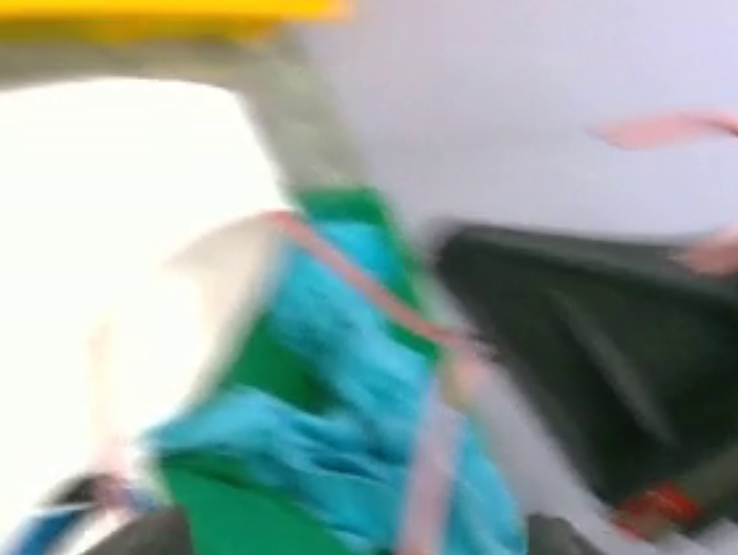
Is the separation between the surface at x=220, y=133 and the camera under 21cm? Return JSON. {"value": false}
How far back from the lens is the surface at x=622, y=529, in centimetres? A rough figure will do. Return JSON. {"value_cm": 27}
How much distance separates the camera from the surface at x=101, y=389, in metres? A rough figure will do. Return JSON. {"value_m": 0.35}
